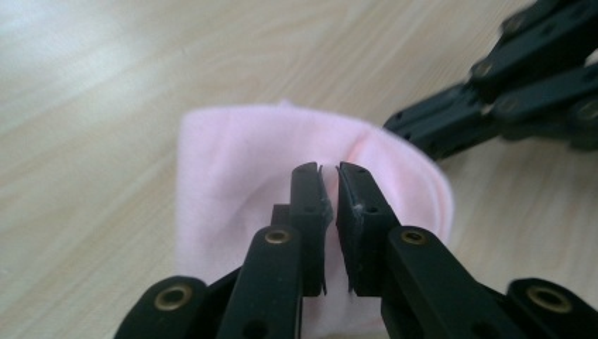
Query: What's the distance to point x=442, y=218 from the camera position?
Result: 101 mm
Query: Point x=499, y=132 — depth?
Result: 118 mm
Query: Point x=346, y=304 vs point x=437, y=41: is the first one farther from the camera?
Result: no
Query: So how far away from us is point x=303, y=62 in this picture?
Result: 183 mm
